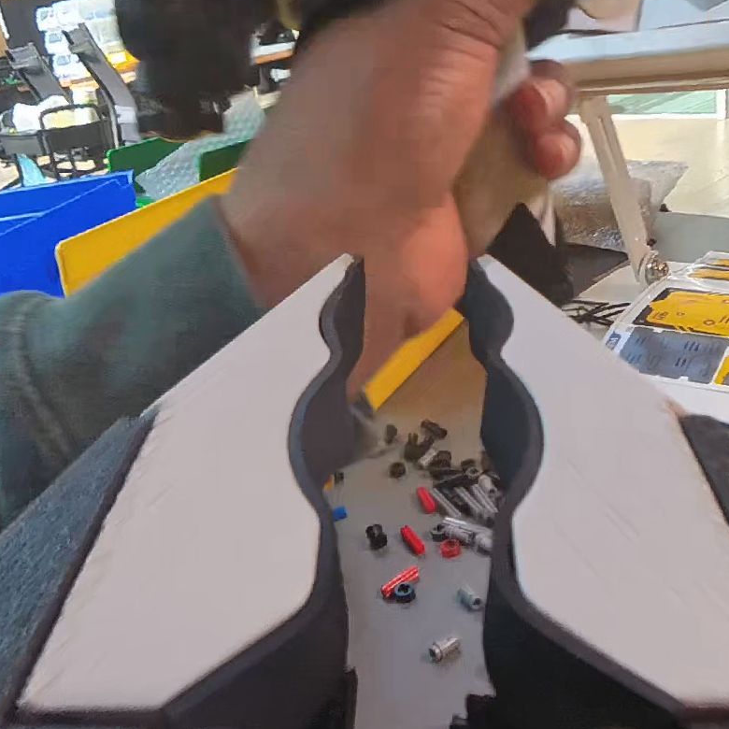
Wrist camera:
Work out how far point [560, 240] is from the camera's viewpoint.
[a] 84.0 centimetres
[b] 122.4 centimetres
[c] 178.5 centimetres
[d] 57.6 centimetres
[d] 57.6 centimetres

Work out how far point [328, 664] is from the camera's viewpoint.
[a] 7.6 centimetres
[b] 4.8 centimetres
[a] 7.6 centimetres

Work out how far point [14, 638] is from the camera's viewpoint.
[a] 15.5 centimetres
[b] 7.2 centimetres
[b] 7.2 centimetres

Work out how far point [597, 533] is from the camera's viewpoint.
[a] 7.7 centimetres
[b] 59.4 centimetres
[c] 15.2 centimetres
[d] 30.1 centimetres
[a] 7.7 centimetres

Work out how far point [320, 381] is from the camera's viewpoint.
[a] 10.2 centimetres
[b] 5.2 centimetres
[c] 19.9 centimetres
[a] 10.2 centimetres

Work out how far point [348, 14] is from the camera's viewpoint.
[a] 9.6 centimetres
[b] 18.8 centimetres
[b] 18.8 centimetres

